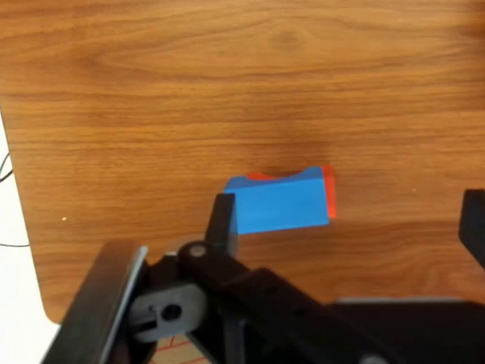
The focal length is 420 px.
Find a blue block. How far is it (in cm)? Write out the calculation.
Pixel: (278, 203)
Endpoints: (273, 179), (280, 229)
Size in the image = sqrt((280 - 273)^2 + (229 - 179)^2) = 50 px
Physical size: about 3.2 cm
Depth = focal length * physical size / size in the image = 420 * 3.2 / 50 = 26.9 cm
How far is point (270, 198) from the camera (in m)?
0.26
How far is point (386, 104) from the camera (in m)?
0.29
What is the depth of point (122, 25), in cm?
28.6
